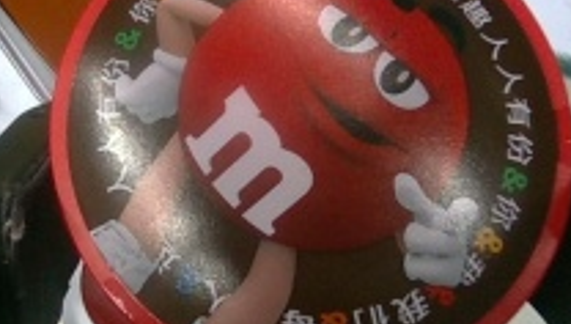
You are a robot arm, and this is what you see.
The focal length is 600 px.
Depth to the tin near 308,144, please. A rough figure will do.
It's 0.08 metres away.
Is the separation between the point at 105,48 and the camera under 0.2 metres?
yes
